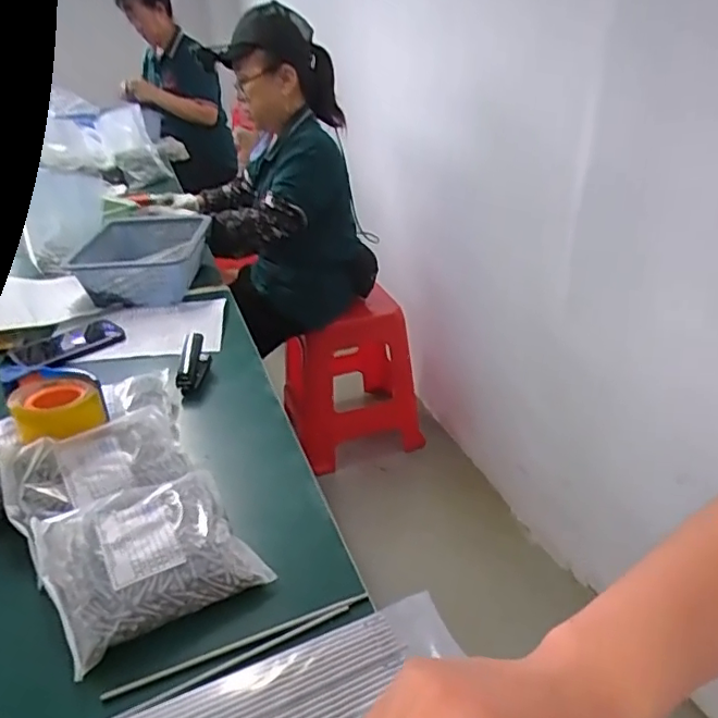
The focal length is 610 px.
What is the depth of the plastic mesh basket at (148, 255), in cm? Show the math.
Edges: (68, 263), (201, 261)
Actual size ≈ 26.1 cm
Apparent size = sqrt((201 - 68)^2 + (263 - 261)^2) = 133 px
Distance from the camera = focal length * actual size / apparent size = 610 * 26.1 / 133 = 119.7 cm
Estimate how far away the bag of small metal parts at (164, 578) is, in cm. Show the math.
Edges: (75, 680), (276, 577)
Actual size ≈ 24.0 cm
Apparent size = sqrt((276 - 75)^2 + (680 - 577)^2) = 226 px
Distance from the camera = focal length * actual size / apparent size = 610 * 24.0 / 226 = 64.8 cm
